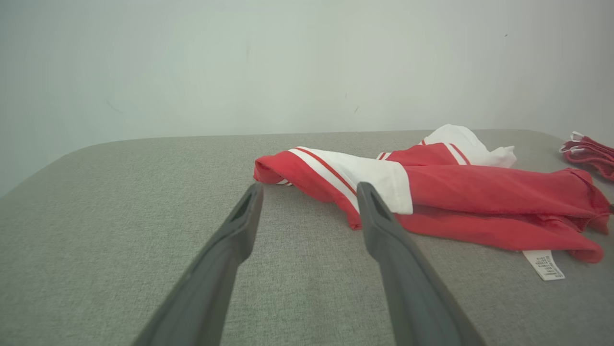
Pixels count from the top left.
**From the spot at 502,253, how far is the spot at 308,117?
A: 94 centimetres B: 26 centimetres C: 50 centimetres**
C

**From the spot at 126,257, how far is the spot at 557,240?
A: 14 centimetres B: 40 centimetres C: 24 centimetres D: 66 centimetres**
B

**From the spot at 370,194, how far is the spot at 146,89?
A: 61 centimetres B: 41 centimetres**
A

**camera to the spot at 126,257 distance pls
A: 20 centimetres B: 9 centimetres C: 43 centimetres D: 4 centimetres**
A

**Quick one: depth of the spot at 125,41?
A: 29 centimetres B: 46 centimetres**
B

